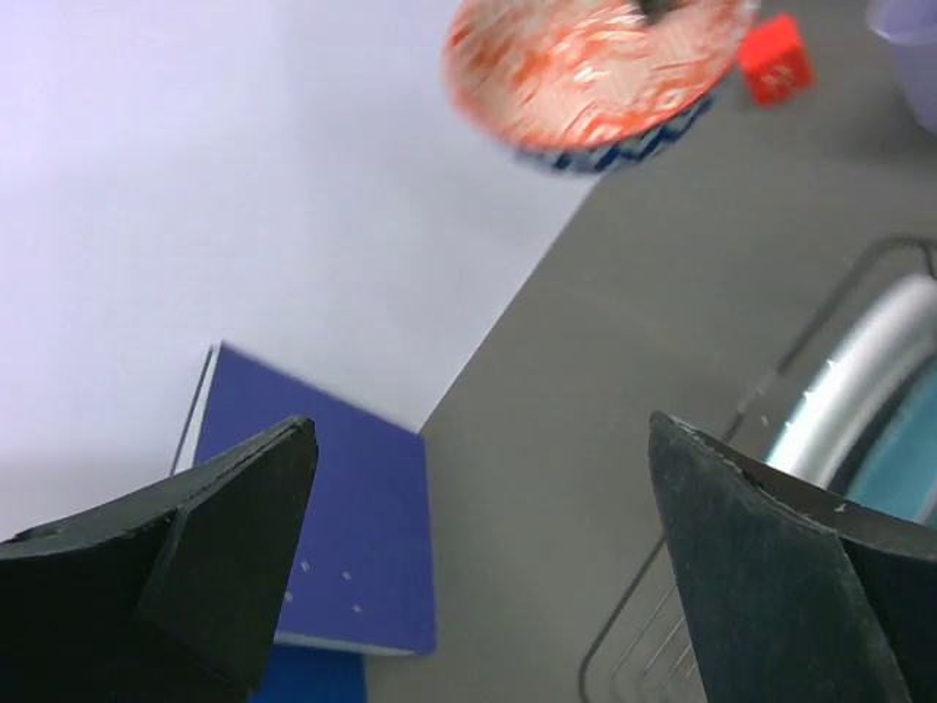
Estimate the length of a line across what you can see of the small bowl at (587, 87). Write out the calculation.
Physical span ≈ 10.5 cm
Edges: (447, 86), (716, 86)
Span in the image = 716 - 447 = 269 px
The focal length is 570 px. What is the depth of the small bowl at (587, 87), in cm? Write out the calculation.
Depth = focal length · physical span / span in the image = 570 · 10.5 / 269 = 22.2 cm
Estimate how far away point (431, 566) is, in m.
0.701
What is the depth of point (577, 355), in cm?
69.9
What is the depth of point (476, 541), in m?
0.678
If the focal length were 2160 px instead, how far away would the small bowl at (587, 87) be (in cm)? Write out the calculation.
Depth = focal length · physical span / span in the image = 2160 · 10.5 / 269 = 84.3 cm
